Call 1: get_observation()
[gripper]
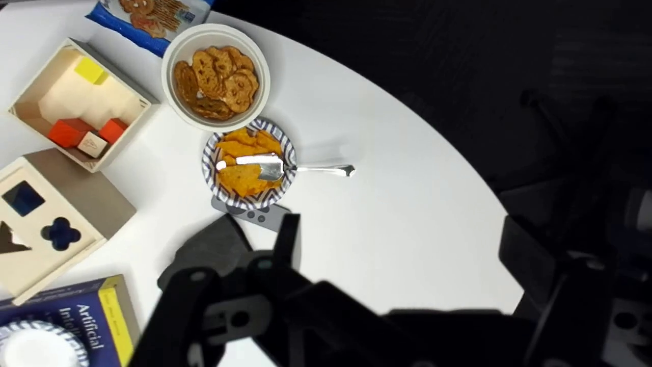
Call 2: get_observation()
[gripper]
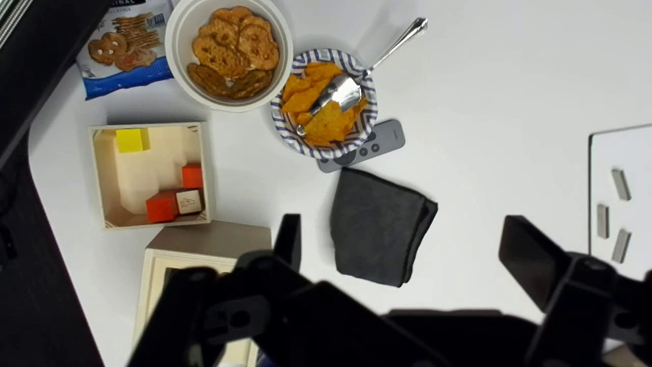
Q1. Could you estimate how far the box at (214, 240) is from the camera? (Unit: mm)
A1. About 472 mm

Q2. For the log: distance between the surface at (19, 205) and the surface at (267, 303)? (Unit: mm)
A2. About 1558 mm

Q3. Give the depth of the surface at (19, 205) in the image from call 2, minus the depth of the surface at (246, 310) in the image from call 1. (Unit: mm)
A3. 1156 mm

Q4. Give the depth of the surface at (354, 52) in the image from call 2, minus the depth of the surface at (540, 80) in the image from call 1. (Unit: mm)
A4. -1021 mm

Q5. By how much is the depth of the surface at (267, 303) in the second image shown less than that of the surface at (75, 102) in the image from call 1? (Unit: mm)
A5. 463 mm

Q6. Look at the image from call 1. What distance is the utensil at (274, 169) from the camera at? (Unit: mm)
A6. About 632 mm

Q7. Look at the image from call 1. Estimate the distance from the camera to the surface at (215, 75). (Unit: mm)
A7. About 576 mm

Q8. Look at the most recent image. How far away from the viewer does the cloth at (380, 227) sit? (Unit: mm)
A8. About 571 mm

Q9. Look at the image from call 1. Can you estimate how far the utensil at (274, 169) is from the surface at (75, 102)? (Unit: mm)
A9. About 316 mm

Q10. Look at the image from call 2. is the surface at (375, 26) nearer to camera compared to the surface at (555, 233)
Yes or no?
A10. Yes

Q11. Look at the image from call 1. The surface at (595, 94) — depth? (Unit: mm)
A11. About 1627 mm

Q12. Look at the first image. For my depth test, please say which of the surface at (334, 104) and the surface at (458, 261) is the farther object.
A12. The surface at (458, 261)

